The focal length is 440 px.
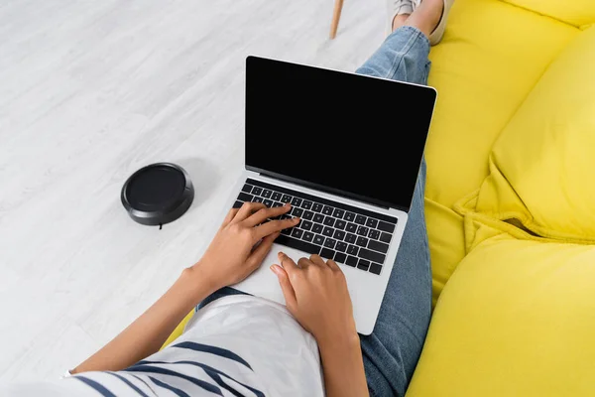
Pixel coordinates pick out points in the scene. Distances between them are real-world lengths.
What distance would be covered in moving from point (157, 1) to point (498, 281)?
1.95 metres

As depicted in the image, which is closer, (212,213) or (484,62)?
(484,62)

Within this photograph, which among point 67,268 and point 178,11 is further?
point 178,11

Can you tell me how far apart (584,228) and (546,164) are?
0.43 ft

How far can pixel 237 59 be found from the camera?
1771 millimetres

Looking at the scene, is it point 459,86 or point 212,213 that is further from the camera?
point 212,213

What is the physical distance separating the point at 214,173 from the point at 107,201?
0.35m

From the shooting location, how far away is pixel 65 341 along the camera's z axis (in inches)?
44.9

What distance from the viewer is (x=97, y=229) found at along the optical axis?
134 centimetres

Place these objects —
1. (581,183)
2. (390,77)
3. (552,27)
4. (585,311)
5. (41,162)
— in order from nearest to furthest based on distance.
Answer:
(585,311)
(581,183)
(390,77)
(552,27)
(41,162)

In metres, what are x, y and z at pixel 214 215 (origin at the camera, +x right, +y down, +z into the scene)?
(-0.26, 0.05, 1.36)

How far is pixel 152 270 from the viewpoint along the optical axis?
4.14ft

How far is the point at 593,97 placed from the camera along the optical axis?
0.81 metres

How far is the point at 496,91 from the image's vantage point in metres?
1.06

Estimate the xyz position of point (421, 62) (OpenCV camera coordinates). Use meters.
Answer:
(0.31, -0.34, 1.08)

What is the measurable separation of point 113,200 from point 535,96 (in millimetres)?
1208

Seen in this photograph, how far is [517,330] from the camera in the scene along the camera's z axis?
2.01 feet

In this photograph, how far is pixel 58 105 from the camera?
5.37 feet

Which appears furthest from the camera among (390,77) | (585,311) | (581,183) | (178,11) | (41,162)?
(178,11)

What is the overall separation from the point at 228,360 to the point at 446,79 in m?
0.89

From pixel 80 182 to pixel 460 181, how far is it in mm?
1169

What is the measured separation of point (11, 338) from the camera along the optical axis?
1.14m

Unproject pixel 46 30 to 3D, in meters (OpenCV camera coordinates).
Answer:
(-1.09, -0.73, 1.90)
